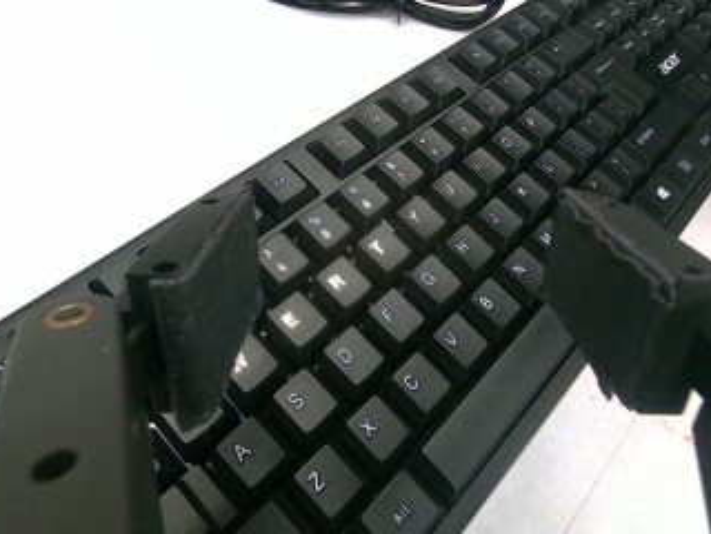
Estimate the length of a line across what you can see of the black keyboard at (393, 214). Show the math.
Actual span ≈ 11.9 cm
Edge pixels: (294, 142), (573, 345)
Span in pixels = √((573 - 294)² + (345 - 142)²) = 345 px
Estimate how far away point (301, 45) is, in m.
0.230
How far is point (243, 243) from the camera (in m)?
0.103
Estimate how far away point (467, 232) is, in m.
0.168
